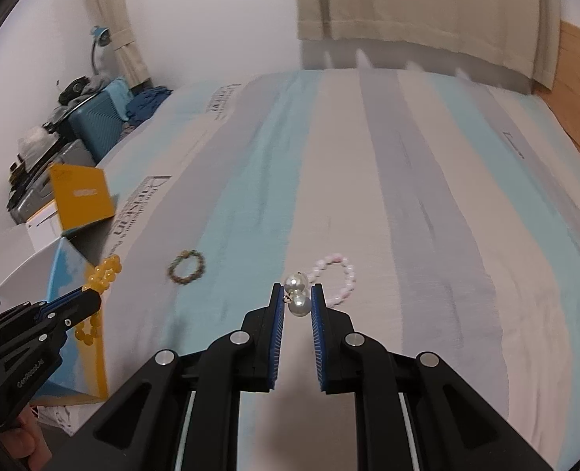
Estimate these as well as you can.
**Say the depth of the spot at pixel (267, 226). A rough figure will do. Tell me briefly.**
The camera sees the spot at pixel (267, 226) at a depth of 37 centimetres.

**Answer this for the image: the spot at pixel (184, 88) closer to the camera than the spot at pixel (448, 59)?**
No

**Compared with the spot at pixel (334, 188), is the spot at pixel (394, 138) closer to the camera?**
No

